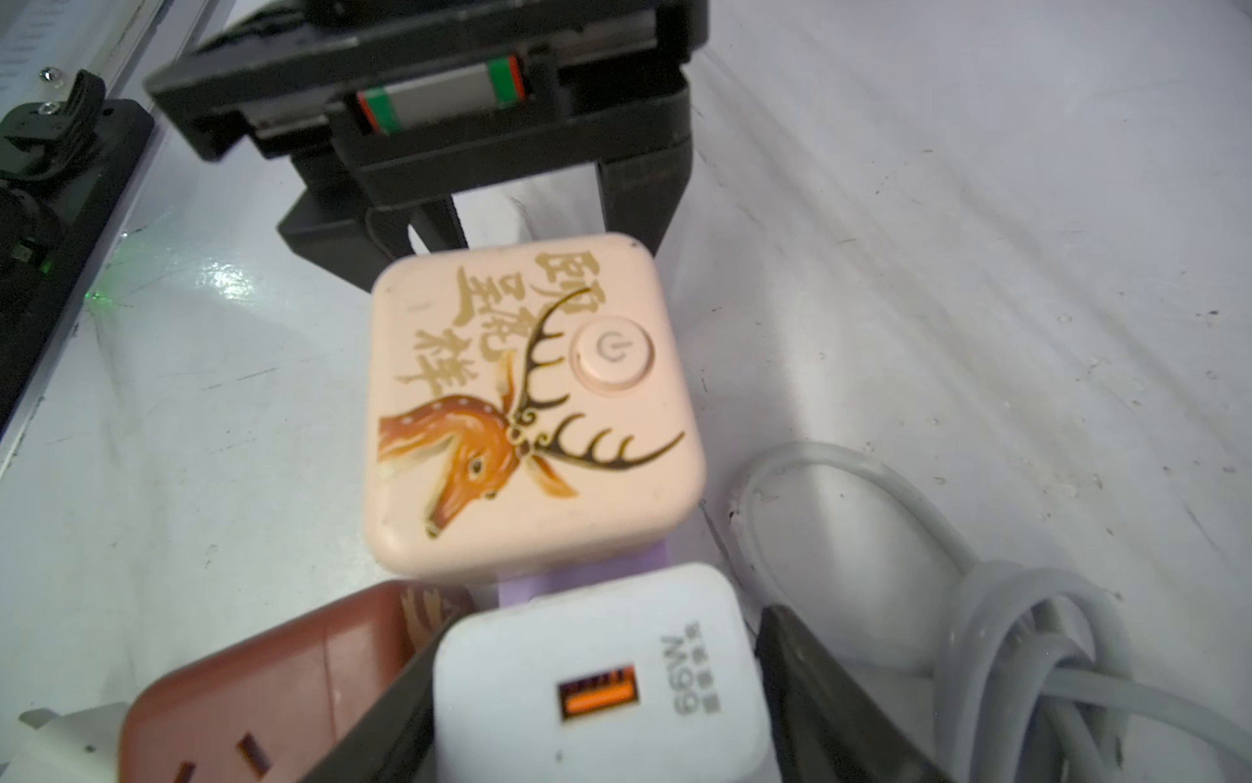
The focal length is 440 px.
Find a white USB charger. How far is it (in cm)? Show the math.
Location: (606, 680)
Edges: (434, 673), (758, 673)
Apparent size = 758 − 434 = 324 px
Physical size ≈ 5.0 cm
Distance from the camera = focal length × physical size / apparent size = 440 × 5.0 / 324 = 6.8 cm
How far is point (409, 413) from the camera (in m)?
0.08
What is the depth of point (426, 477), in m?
0.07
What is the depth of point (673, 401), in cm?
8.0
